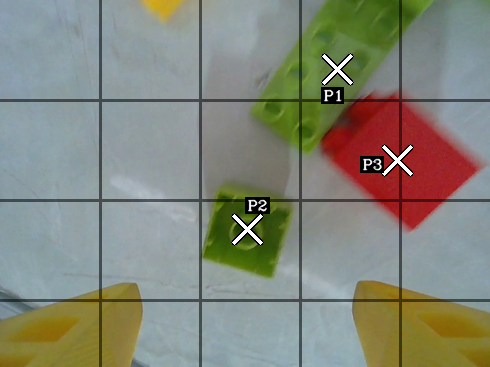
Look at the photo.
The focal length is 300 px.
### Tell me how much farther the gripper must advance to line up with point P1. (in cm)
5.6

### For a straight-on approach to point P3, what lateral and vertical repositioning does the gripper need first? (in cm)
5.1 right, then 3.6 up

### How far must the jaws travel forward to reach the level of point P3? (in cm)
2.6

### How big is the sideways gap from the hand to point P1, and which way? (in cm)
3.5 right

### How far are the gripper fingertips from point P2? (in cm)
3.8

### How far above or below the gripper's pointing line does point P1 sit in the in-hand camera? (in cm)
6.1 up

